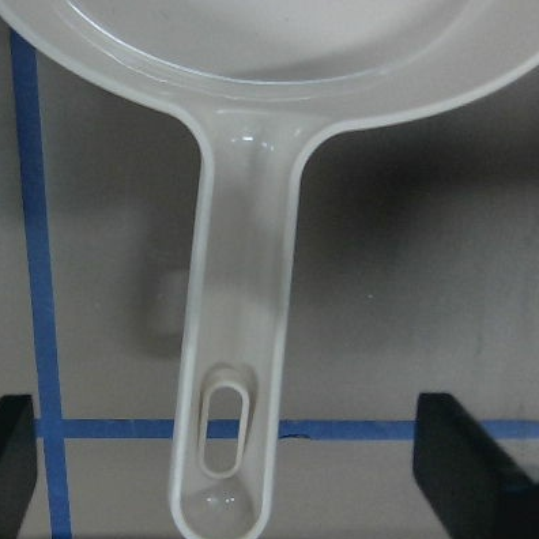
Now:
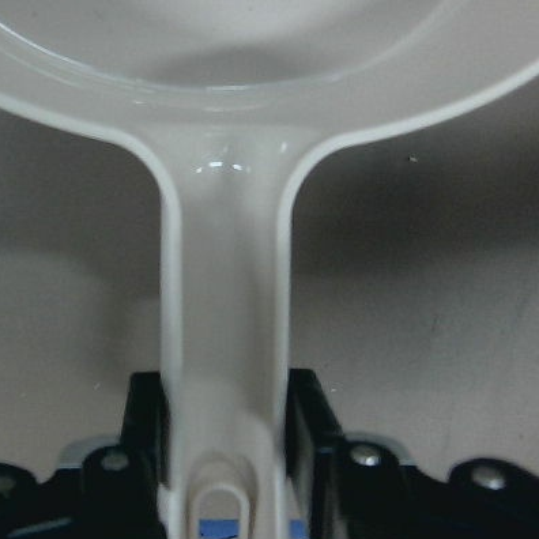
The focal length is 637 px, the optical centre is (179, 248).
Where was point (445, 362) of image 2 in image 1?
[473, 269]
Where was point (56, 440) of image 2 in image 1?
[125, 347]
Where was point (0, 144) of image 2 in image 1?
[73, 86]
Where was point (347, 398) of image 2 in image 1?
[383, 304]
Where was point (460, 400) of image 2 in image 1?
[489, 306]
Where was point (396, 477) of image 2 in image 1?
on the gripper
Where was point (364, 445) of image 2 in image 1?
on the gripper
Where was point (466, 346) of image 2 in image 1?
[491, 253]
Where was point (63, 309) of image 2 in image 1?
[128, 228]
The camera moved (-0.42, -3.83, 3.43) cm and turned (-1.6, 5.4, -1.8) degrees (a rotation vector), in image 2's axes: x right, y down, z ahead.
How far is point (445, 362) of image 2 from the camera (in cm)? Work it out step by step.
In image 1: (473, 269)
Lens distortion: small
Without the rotation = (473, 269) rotated by (1.6, -5.4, 1.8) degrees = (402, 259)
Shift in y = 259 - 362 = -103 px
Pixels from centre = 259 - 248 = 11 px
Depth = (focal length * move down - pixels from centre * move ahead) / shift = (637 * (-3.83) - 11 * 3.43) / (-103) = (-2439.71 - 37.73) / (-103) = -2477.44 / (-103) = 24.1 cm
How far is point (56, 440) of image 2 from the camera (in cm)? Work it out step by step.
In image 1: (125, 347)
Lens distortion: small
Without the rotation = (125, 347) rotated by (1.6, -5.4, 1.8) degrees = (61, 327)
Shift in y = 327 - 440 = -113 px
Pixels from centre = 327 - 248 = 79 px
Depth = (focal length * move down - pixels from centre * move ahead) / shift = (637 * (-3.83) - 79 * 3.43) / (-113) = (-2439.71 - 270.97) / (-113) = -2710.68 / (-113) = 24.0 cm
